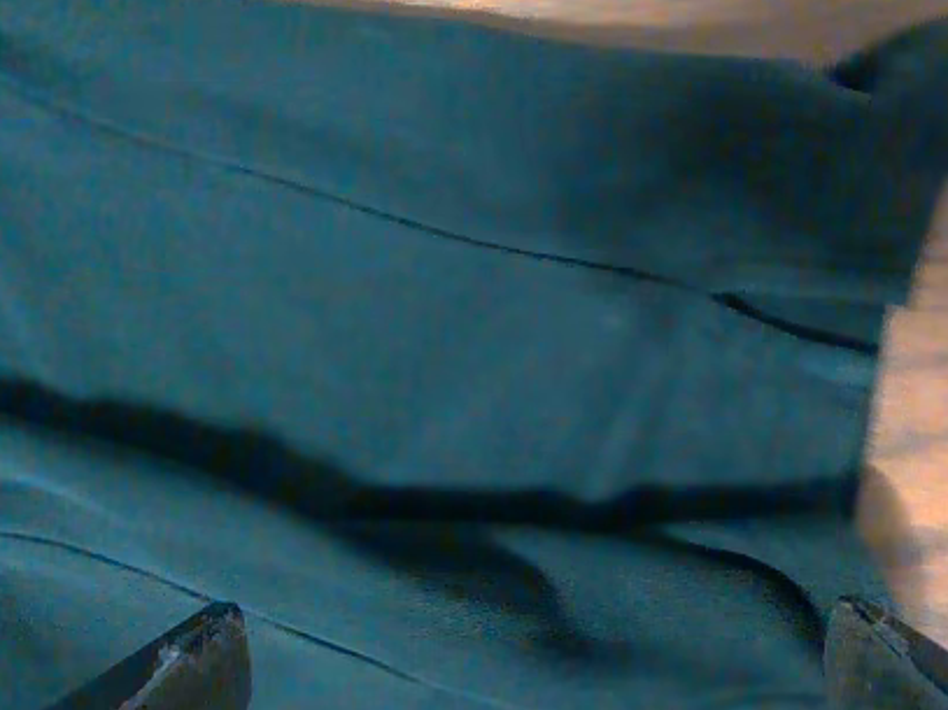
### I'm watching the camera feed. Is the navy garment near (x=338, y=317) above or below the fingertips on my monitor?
In the picture, the navy garment near (x=338, y=317) is above the fingertips.

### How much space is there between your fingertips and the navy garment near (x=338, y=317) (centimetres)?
From the end effector fingertips to the navy garment near (x=338, y=317) it is 13.5 centimetres.

